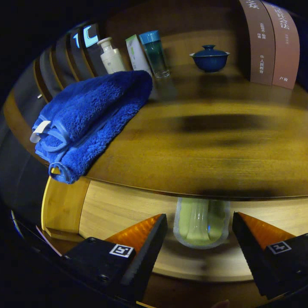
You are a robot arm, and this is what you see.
What is the distance between the camera and the blue towel seen at x=93, y=120, in inches? Round it. Write numbers in words.
=> Five inches
What's the distance to the open drawer seen at x=114, y=209 from the camera position, in inches? Round it. Write numbers in words.
=> Nine inches
Which has the lower depth value, the spot at x=275, y=246 or the spot at x=225, y=101?
=> The spot at x=275, y=246
Is the spot at x=137, y=106 nearer the camera than the spot at x=98, y=153, or is it the reverse?
=> The spot at x=98, y=153
Compute the depth of the spot at x=283, y=102 in camera coordinates. (Unit: inches) Round it. Write numbers in words.
=> Four inches
Q: distance between the blue towel seen at x=93, y=120 and the spot at x=275, y=246, in inches? Round it. Write numbers in words.
=> Seven inches
